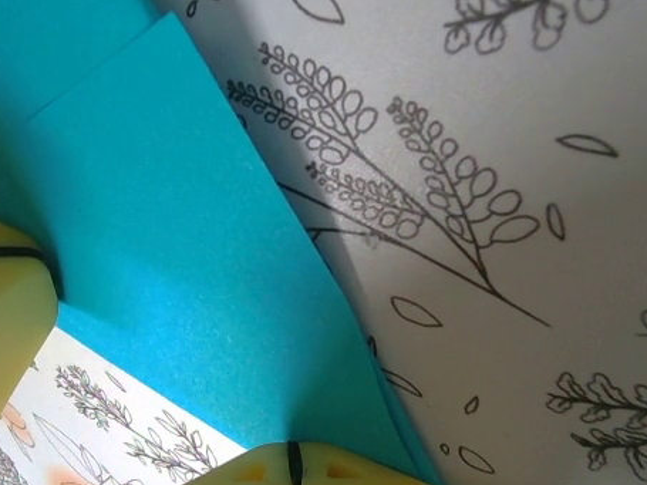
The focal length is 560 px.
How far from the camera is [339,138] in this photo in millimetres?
62

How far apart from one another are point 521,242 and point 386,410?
0.105ft

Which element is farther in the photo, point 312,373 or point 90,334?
point 90,334

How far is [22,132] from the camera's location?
0.085 metres

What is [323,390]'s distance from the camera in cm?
8.0

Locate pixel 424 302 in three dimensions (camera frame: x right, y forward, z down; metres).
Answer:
(0.012, 0.067, 0.007)

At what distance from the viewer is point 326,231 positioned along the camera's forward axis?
0.226 ft

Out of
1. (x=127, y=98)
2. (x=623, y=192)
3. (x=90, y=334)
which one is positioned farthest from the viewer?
(x=90, y=334)

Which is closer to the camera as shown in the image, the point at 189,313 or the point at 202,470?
the point at 189,313

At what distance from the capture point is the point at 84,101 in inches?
2.97

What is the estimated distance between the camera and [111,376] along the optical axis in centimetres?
11.2

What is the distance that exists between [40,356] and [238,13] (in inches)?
3.90

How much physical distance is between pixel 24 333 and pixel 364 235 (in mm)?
67

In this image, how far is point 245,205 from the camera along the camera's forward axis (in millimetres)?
71

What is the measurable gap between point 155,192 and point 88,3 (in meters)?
0.025

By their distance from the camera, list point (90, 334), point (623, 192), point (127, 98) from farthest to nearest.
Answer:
point (90, 334) → point (127, 98) → point (623, 192)

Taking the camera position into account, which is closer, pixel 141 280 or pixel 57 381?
pixel 141 280

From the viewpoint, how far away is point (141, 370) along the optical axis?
10.3cm

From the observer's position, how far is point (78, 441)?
0.137 metres

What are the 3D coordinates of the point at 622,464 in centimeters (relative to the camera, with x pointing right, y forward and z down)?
(3.4, 6.4, 2.5)

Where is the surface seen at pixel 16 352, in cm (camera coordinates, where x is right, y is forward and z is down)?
(-5.4, 9.3, 1.9)

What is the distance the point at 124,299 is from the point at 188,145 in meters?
0.036
